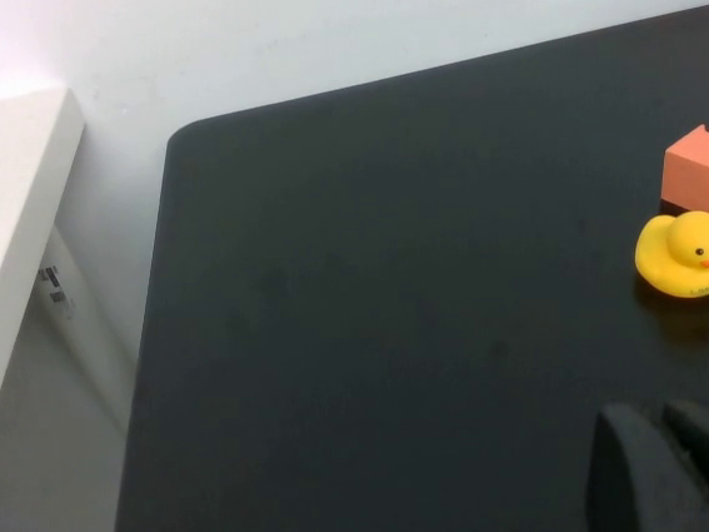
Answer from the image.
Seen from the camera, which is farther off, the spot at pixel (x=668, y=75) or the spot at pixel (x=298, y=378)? The spot at pixel (x=668, y=75).
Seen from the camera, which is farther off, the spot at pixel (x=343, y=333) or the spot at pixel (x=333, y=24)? The spot at pixel (x=333, y=24).
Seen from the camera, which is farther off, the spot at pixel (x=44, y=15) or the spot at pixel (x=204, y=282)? The spot at pixel (x=44, y=15).
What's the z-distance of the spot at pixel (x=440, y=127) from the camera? 0.614m.
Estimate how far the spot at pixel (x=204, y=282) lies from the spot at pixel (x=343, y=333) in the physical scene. 0.117m.
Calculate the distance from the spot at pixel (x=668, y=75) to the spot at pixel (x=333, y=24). 0.282m.
